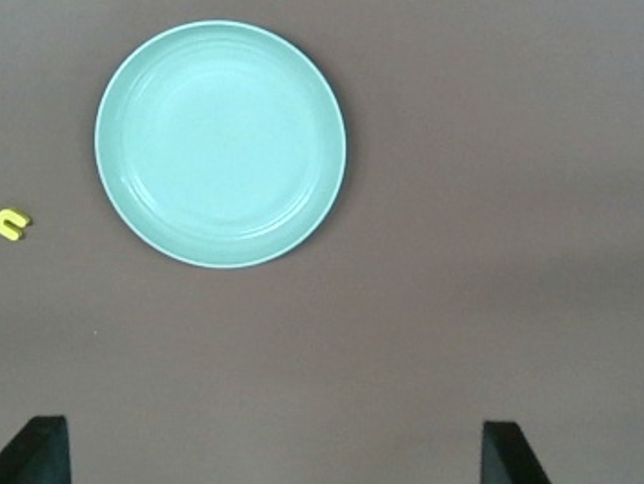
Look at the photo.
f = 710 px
Q: Camera-to-point x=537, y=173 range? [centimeters] Round it. Just the number.
A: 58
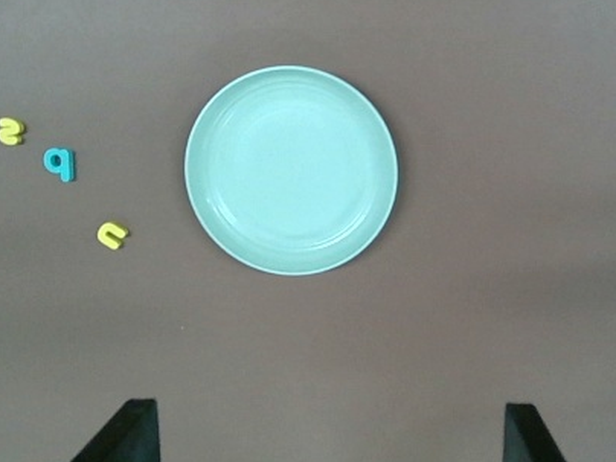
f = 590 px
Q: Camera-to-point x=593, y=102 range? [centimeters] Round it. Just the number.
A: 53
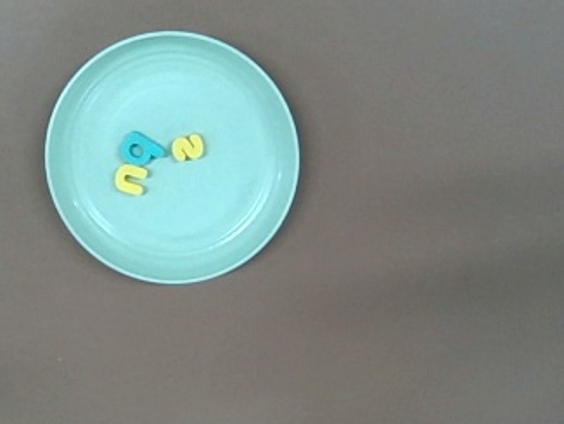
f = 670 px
Q: Camera-to-point x=40, y=141 range? [centimeters] Round it. Just the number.
A: 53
